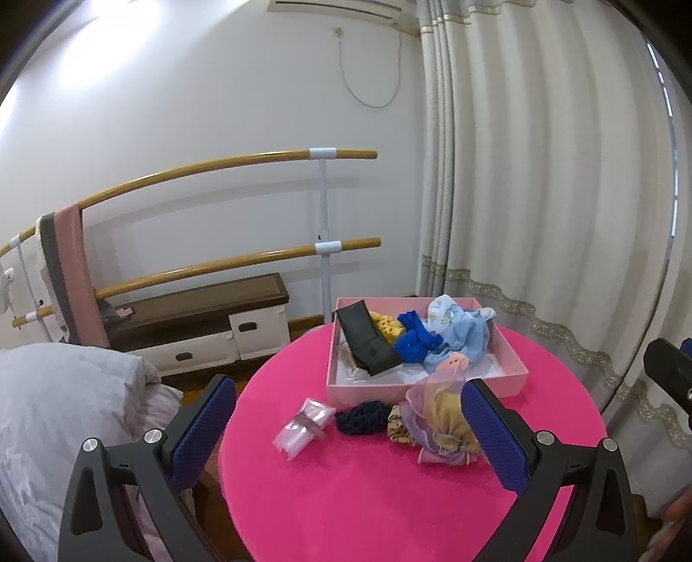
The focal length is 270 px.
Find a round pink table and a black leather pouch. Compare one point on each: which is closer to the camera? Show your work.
Round pink table: at (368, 489), depth: about 23.7 cm
Black leather pouch: at (368, 342), depth: about 39.3 cm
Compare the depths: 23.7 < 39.3
Closer to the camera: round pink table
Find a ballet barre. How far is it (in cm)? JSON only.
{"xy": [242, 162], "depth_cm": 100.6}
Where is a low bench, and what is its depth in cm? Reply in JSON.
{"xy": [195, 320], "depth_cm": 117.7}
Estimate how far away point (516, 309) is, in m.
1.14
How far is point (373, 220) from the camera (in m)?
1.69
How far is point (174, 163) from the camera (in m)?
1.08
